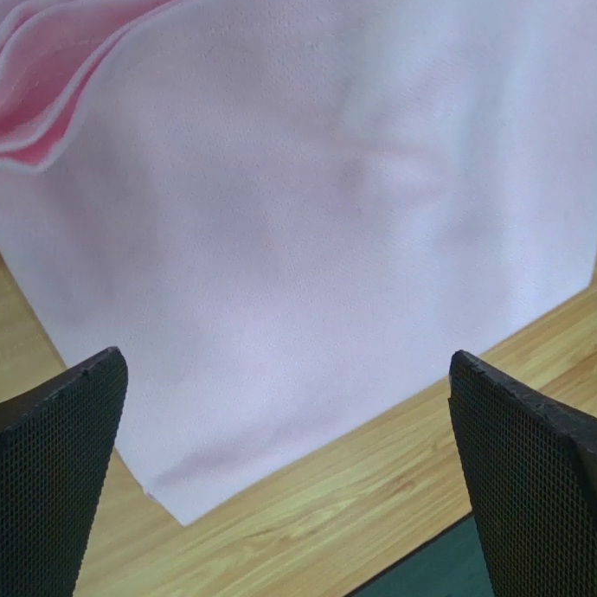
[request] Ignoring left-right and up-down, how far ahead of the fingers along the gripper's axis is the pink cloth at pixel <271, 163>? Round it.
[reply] About 8cm along the axis.
